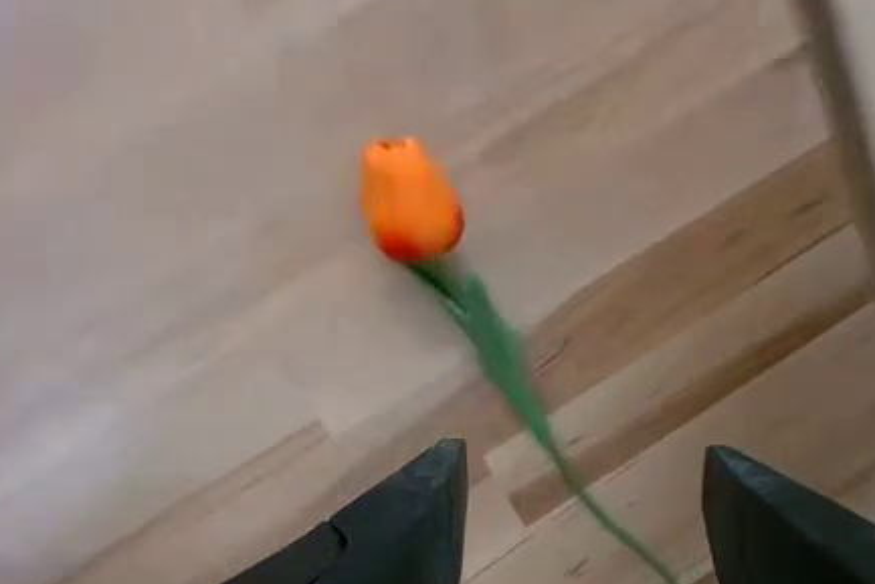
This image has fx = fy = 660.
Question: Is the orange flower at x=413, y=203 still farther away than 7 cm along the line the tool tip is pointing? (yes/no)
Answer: yes

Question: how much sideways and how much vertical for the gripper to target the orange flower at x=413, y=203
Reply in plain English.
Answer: 5.3 cm to the left and 3.0 cm up should do it.

